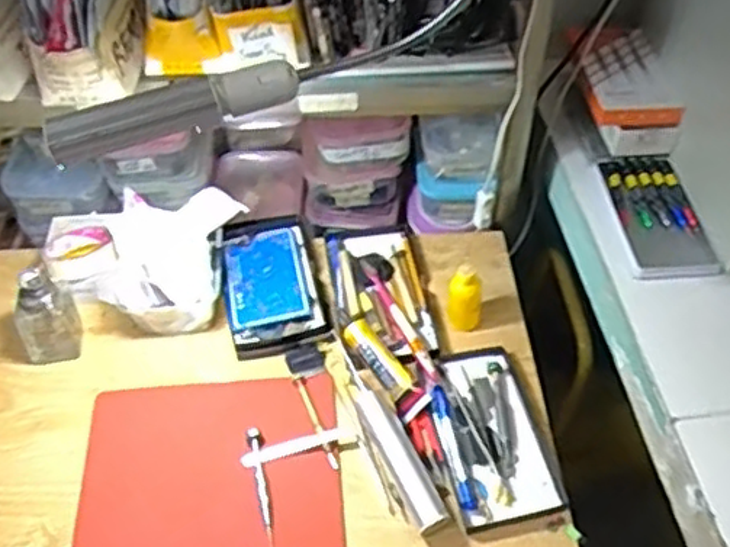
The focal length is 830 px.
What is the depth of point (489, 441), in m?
0.845
